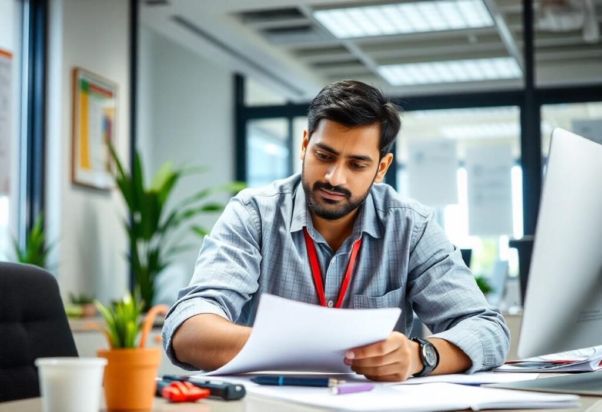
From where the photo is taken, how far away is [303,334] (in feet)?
3.57

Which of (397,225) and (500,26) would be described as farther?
(500,26)

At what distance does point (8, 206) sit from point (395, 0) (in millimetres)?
2670

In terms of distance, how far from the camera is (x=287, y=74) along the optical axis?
6535 millimetres

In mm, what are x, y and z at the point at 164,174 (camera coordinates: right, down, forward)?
(-806, -184, 4641)

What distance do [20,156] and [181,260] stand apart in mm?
2488

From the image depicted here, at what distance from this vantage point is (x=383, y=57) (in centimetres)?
634

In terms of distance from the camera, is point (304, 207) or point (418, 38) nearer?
point (304, 207)

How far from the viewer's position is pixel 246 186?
5.58m

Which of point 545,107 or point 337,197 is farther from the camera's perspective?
point 545,107

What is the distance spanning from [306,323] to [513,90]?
15.9ft

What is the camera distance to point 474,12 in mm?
5195

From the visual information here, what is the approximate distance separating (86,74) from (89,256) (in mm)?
1054

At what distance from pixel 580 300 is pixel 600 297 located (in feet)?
0.22

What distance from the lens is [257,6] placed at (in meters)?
4.97

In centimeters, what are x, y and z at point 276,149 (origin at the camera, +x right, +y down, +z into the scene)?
(-21, -47, 649)

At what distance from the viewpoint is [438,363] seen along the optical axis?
1334mm

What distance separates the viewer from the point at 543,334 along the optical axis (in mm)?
1141

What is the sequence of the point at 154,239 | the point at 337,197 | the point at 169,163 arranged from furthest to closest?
1. the point at 154,239
2. the point at 169,163
3. the point at 337,197

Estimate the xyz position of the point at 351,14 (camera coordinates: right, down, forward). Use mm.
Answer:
(333, -1270, 5219)

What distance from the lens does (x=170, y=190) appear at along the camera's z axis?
4.65 m

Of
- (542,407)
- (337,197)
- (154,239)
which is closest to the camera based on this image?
(542,407)

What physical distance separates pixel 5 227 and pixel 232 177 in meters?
2.70
